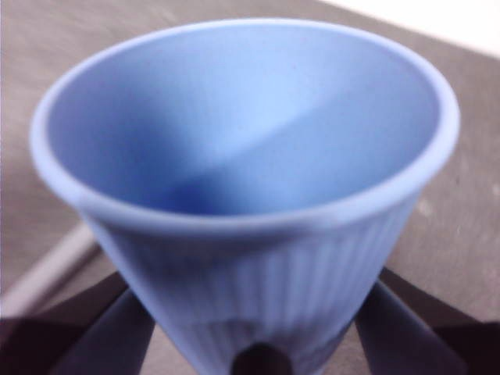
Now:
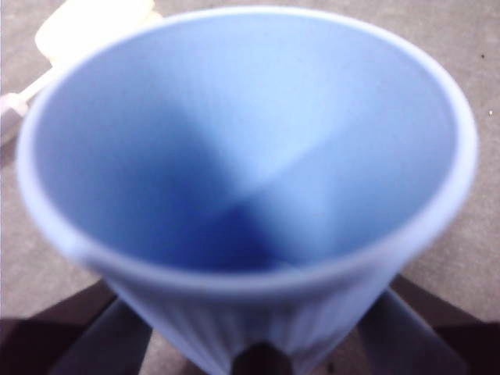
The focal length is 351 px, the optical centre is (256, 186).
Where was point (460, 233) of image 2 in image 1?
hidden
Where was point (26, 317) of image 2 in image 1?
on the gripper
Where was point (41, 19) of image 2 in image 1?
hidden
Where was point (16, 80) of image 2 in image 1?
hidden
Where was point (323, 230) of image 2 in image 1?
hidden
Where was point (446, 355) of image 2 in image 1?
on the gripper
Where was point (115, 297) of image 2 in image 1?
on the gripper
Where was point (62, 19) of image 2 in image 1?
hidden
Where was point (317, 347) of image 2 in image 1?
on the gripper
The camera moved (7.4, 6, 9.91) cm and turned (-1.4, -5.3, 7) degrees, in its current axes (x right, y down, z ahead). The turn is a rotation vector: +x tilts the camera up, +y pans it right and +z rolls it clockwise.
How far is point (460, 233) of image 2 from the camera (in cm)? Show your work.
In image 1: hidden, so can't triangulate
Depth by eye ≈ 16.0 cm
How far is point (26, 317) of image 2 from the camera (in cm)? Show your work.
In image 1: it moves with the camera, so can't triangulate
Depth by eye ≈ 8.0 cm
